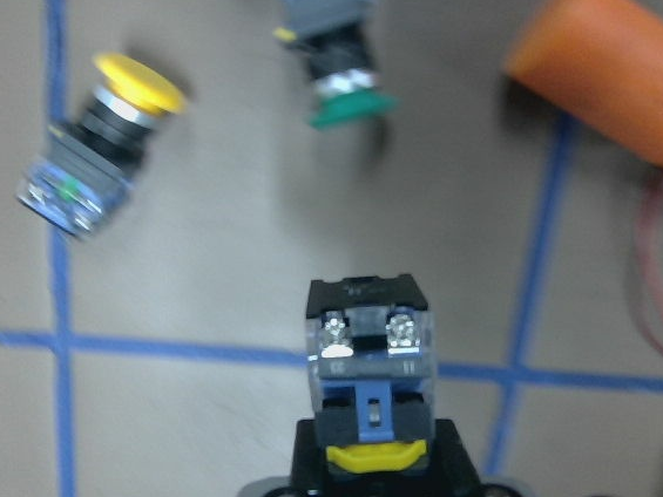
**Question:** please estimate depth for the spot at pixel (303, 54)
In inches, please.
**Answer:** The depth is 9.1 inches.

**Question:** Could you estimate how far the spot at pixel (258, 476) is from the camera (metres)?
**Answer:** Its depth is about 0.313 metres.

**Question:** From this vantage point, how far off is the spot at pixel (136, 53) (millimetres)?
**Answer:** Roughly 256 millimetres.

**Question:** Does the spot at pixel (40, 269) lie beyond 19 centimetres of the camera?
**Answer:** Yes.

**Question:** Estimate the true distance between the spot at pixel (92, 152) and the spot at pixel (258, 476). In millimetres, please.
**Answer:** My estimate is 199 millimetres.

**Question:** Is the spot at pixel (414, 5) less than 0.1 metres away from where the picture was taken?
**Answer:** No.

